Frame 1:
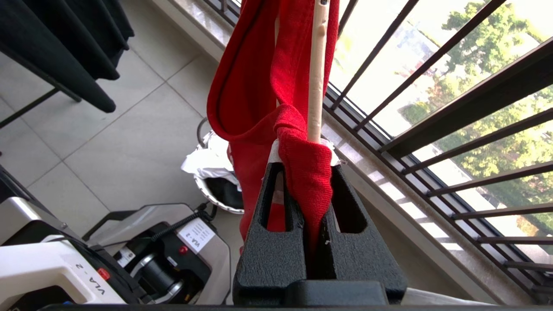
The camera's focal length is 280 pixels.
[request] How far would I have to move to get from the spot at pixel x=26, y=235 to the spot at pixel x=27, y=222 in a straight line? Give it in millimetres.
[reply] 18 millimetres.
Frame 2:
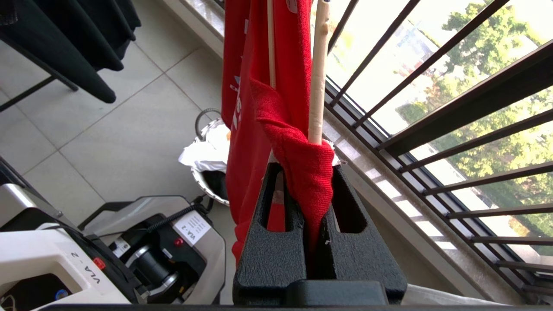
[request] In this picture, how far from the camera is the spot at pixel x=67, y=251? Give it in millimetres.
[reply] 389 millimetres.
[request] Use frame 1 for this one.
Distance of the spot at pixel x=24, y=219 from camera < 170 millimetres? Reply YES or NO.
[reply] NO.
